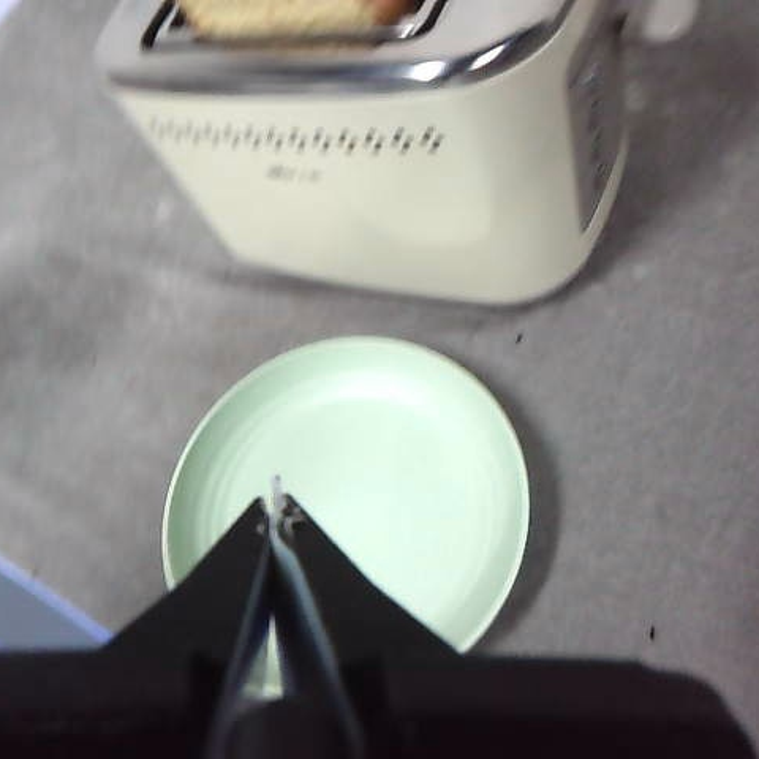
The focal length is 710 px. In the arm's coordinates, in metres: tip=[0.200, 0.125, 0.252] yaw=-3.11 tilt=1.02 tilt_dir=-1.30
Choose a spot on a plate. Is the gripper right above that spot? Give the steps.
Plate: at (389, 459)
Spot straight below the gripper: (460, 725)
Gap right in the picture: about -0.019 m
Gap up in the picture: about 0.135 m
Picture right, in the arm's axes = (cos(yaw), sin(yaw)) = (cos(-3.11), sin(-3.11)) = (-1.000, -0.032)
Picture up, in the arm's axes = (-sin(yaw), cos(yaw)) = (0.032, -1.000)
Move = gap right * picture right + gap up * picture up = -0.019 * (-1.000, -0.032) + 0.135 * (0.032, -1.000) = (0.023, -0.134) m
Target = tip + move = (0.200, 0.125) + (0.023, -0.134) = (0.223, -0.009) m
Length of the move = sqrt(0.023^2 + (-0.134)^2) = 0.136 m
Lined up (within 0.02 m)? 0.136 >= 0.02, so no
